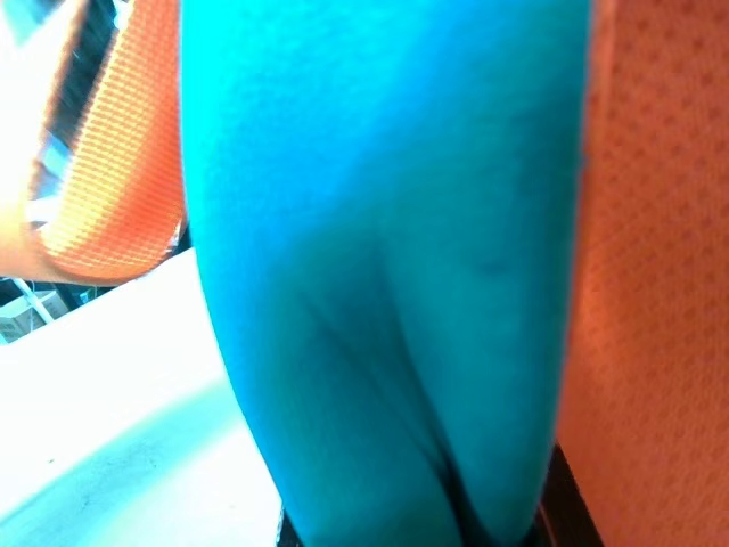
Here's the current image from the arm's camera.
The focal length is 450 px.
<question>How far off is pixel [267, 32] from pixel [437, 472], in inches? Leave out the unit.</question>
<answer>2.4</answer>
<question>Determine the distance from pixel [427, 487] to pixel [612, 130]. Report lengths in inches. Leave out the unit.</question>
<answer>2.2</answer>
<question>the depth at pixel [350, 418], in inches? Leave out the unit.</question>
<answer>2.4</answer>
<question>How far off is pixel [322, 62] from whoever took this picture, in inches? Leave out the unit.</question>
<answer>2.2</answer>
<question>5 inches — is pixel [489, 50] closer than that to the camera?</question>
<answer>Yep</answer>
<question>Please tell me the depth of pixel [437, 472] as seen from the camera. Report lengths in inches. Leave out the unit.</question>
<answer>2.4</answer>
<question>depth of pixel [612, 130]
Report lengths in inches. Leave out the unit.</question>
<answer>2.5</answer>
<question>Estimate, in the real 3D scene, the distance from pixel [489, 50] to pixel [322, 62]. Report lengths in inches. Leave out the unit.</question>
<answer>0.8</answer>
